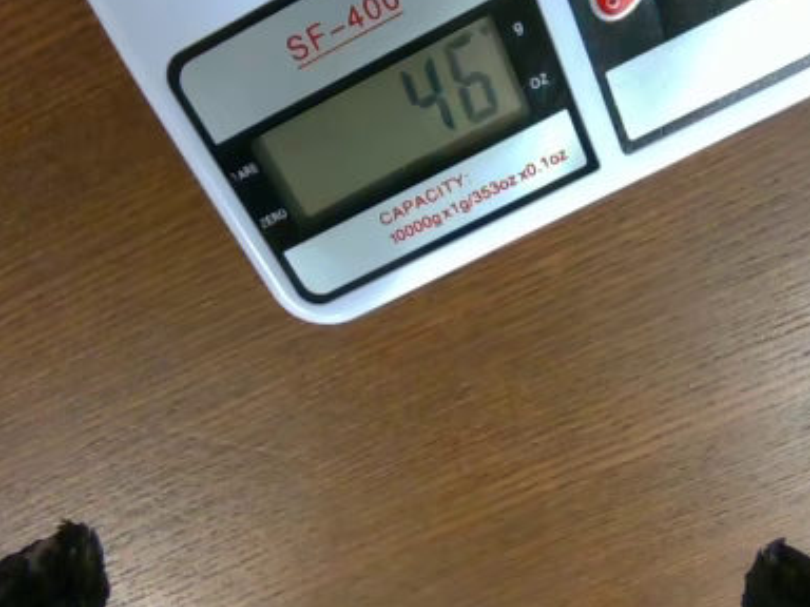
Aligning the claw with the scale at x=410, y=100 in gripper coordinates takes 0.5 centimeters left and 5.5 centimeters up.
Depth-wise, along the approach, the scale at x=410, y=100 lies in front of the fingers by 6.9 centimeters.
